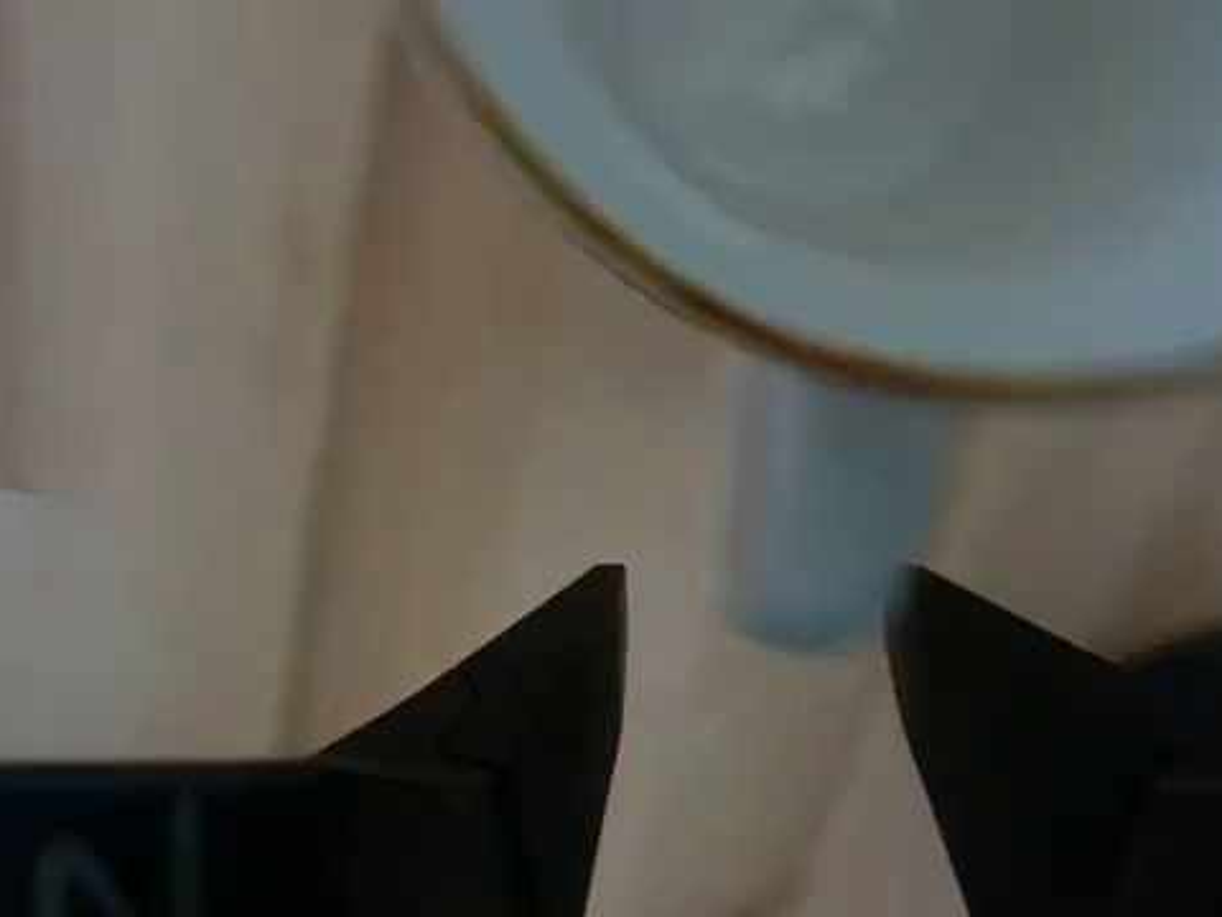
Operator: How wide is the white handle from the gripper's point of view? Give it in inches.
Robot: 1.8 inches
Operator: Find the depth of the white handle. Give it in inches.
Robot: 7.5 inches
